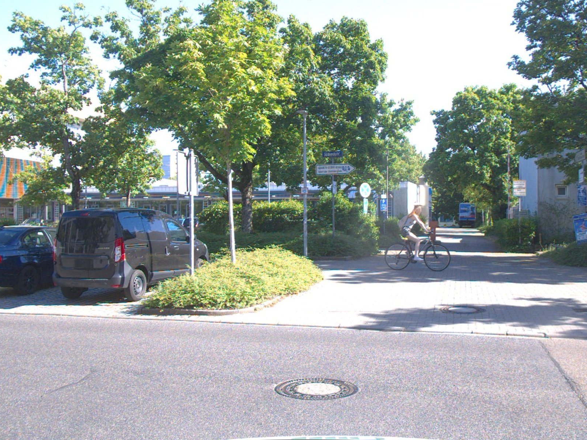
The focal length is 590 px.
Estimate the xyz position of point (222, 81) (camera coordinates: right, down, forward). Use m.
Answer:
(-1.33, -2.49, 11.17)

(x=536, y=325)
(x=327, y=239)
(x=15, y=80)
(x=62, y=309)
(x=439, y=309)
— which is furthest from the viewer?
(x=15, y=80)

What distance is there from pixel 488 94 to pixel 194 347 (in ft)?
154

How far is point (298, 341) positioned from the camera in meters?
8.05

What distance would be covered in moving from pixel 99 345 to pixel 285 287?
4.94 m

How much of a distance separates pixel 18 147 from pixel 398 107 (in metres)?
22.3

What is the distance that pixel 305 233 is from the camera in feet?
62.3

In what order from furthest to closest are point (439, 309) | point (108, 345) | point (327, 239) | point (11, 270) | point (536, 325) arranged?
point (327, 239) > point (11, 270) > point (439, 309) > point (536, 325) > point (108, 345)

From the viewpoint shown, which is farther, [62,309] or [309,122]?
[309,122]

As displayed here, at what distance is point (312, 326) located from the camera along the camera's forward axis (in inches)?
370

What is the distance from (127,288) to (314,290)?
3.82 m

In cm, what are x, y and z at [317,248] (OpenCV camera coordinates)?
(80, 88, 1938)

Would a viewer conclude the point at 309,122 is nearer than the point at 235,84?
No

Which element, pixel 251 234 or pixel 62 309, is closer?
pixel 62 309

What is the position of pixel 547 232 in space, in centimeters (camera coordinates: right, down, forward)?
(1181, 54, 2724)

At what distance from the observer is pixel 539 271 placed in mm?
15384

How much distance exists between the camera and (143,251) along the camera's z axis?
39.4 ft

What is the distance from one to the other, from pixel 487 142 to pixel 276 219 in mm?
28583

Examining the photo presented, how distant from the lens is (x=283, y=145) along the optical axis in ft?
70.7

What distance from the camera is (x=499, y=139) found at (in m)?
46.5

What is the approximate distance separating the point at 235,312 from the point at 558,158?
17.0m

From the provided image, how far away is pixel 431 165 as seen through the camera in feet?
163

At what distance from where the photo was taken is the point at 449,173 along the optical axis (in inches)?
1874
